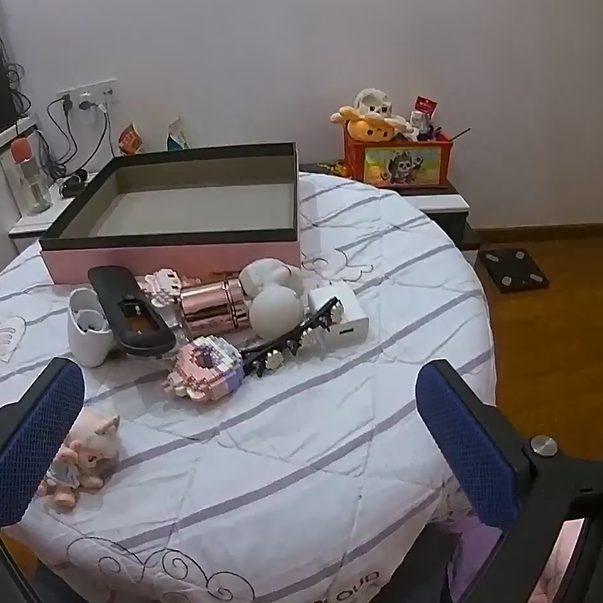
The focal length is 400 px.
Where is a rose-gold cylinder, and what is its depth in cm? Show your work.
Pixel: (213, 307)
Edges: (183, 314), (244, 301)
Apparent span = √((244 - 183)² + (314 - 301)²) = 62 px
Physical span ≈ 5.2 cm
Depth = focal length · physical span / apparent span = 400 · 5.2 / 62 = 33.5 cm
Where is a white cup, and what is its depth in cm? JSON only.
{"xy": [91, 339], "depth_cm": 30.1}
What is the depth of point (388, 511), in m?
0.198
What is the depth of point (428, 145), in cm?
110.4
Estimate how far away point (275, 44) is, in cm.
119.4
